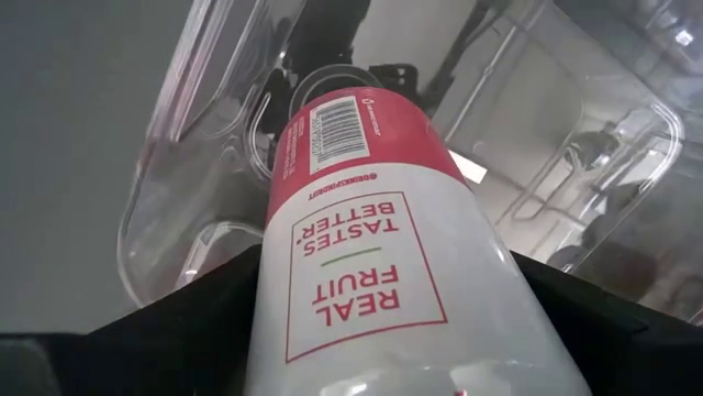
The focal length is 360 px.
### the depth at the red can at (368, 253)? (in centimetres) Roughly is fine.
6 centimetres

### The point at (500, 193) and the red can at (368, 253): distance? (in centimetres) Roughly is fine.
16 centimetres

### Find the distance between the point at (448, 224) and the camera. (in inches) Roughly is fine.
3 inches

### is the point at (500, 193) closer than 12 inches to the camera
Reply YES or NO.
YES

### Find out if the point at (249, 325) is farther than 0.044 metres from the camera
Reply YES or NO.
YES

